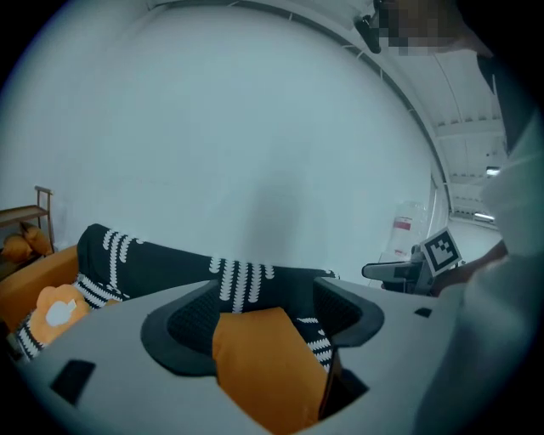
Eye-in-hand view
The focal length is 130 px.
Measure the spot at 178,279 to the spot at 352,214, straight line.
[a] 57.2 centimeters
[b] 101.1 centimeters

b

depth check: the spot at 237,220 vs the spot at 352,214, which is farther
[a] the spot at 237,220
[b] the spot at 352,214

b

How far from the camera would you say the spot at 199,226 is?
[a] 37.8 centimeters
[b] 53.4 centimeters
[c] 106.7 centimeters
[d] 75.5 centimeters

b

